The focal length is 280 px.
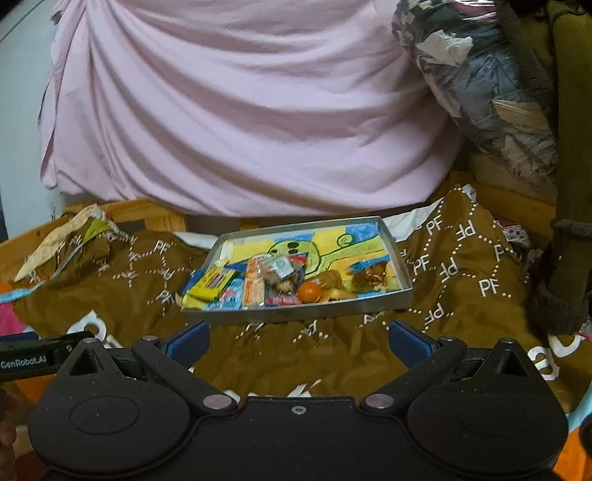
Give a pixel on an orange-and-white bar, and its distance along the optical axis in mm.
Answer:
[254, 287], 432 mm

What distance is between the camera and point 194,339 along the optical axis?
10.8cm

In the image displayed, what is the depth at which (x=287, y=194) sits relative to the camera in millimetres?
583

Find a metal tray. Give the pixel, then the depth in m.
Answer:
(402,276), 0.414 m

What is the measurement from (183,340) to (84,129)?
818 millimetres

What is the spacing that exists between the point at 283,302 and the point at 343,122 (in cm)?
42.4

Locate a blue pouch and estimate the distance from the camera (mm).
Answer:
(229, 300), 431 mm

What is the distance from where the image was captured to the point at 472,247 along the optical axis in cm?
36.3

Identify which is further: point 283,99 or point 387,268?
point 283,99

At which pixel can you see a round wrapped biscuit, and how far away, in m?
[280, 265], 0.420 m

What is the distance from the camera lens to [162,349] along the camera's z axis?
0.287 ft

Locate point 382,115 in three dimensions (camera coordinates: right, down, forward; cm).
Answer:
(19.1, -32.3, 56.4)

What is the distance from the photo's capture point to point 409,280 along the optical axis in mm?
377

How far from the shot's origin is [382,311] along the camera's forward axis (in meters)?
0.380

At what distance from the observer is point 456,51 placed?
0.309 metres

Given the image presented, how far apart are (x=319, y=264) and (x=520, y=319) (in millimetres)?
355

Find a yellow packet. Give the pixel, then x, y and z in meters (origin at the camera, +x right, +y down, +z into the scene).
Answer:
(209, 287), at (-0.151, 0.053, 0.445)

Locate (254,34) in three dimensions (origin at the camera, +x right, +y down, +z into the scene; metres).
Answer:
(-0.111, -0.539, 0.507)

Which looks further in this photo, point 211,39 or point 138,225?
point 138,225

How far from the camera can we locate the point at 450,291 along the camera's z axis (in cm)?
35.8

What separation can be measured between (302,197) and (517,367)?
549mm

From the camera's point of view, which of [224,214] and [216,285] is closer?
[216,285]

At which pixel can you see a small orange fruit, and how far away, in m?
(310, 291), 0.388 m
